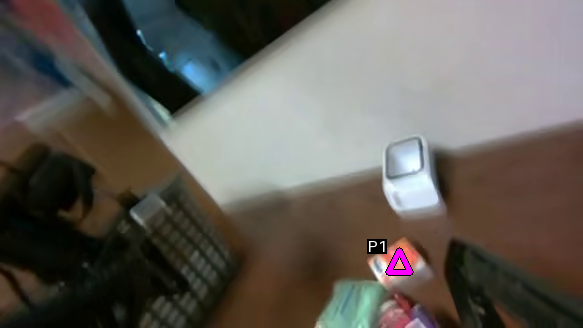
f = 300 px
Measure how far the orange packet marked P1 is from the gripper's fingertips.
Approximately 39.0cm.

